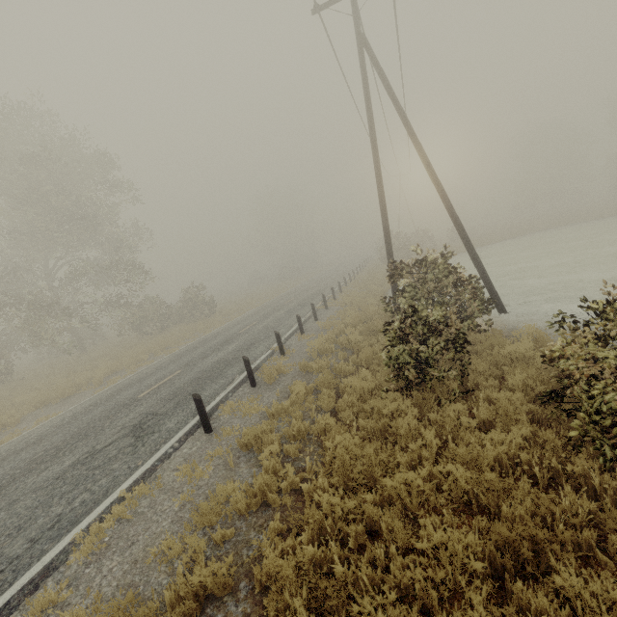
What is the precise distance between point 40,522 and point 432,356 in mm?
7957

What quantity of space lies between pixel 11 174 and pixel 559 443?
28683mm

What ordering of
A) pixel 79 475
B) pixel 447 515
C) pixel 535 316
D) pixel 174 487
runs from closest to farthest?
pixel 447 515, pixel 174 487, pixel 79 475, pixel 535 316

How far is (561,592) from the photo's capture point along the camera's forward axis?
289 cm

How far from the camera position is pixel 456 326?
6156 millimetres

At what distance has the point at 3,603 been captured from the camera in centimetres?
419

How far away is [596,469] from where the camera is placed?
3.72 meters

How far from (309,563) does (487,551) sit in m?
1.99

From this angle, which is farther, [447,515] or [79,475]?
[79,475]

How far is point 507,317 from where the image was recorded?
1104 centimetres

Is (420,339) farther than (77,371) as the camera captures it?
No

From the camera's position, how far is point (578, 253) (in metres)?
19.2

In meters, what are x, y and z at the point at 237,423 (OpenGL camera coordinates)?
(-1.79, -2.92, -7.81)

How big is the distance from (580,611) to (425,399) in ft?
14.4

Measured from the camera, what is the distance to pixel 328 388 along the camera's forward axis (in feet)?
26.8

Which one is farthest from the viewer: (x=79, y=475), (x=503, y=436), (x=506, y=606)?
(x=79, y=475)

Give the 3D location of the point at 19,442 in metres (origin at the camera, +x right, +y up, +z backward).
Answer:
(-9.04, -4.21, -9.66)

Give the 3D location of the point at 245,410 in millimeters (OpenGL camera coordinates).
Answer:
(-1687, -2717, -8242)

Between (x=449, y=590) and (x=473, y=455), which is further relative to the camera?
(x=473, y=455)

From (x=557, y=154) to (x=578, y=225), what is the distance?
26.2 m

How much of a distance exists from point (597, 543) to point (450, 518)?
1488 mm
